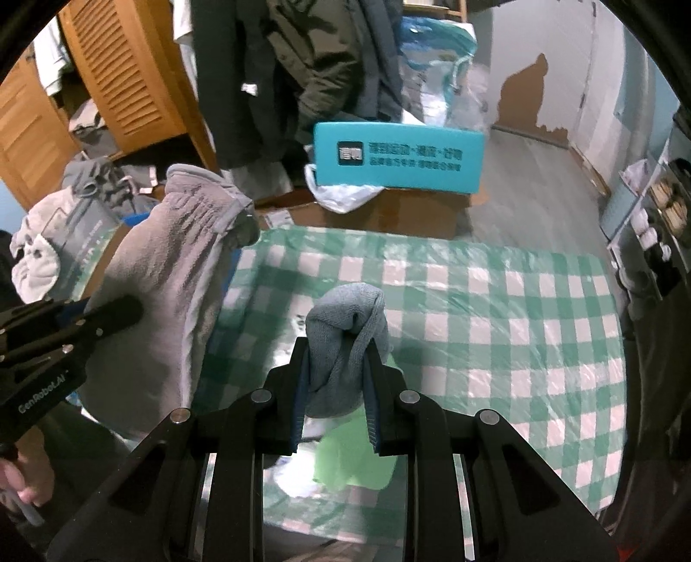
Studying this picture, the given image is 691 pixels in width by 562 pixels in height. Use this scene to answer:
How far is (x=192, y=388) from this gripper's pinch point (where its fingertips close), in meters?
0.12

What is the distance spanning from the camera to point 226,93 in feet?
1.51

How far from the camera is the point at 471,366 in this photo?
285 mm

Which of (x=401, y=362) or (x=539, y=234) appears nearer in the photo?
(x=401, y=362)

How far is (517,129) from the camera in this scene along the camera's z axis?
114.9cm

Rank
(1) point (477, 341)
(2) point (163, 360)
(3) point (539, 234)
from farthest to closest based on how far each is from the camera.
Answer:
(3) point (539, 234) → (1) point (477, 341) → (2) point (163, 360)

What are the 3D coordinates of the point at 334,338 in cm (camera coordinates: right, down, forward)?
(0.0, 2.4, 10.7)

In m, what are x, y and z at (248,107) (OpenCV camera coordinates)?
(-0.204, -0.408, 0.515)

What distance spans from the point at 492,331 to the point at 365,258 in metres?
0.20

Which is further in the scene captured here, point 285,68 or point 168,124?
point 168,124

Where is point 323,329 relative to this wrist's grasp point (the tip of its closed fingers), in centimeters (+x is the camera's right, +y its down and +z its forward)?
(-0.6, -1.6, -2.1)

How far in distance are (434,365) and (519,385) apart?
0.398ft

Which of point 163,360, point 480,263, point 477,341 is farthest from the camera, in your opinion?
point 480,263

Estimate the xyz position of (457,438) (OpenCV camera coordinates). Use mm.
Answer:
(36, 46, 61)

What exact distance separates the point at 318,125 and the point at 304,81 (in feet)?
0.51

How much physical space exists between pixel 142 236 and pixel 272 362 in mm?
219

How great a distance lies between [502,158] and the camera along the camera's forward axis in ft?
3.46

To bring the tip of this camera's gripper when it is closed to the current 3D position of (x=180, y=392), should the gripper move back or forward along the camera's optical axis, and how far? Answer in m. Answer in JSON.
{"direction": "forward", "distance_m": 0.029}

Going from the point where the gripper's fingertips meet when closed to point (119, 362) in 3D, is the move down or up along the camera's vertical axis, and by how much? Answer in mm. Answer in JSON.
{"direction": "down", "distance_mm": 21}

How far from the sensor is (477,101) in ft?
1.35

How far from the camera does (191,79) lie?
48.8cm

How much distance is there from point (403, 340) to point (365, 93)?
0.46m

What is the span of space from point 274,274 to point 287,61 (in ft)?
1.58

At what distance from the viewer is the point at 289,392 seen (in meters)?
0.08

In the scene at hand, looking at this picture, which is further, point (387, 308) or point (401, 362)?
point (387, 308)

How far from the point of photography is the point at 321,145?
19.23 inches

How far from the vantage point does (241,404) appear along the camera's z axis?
0.07 m
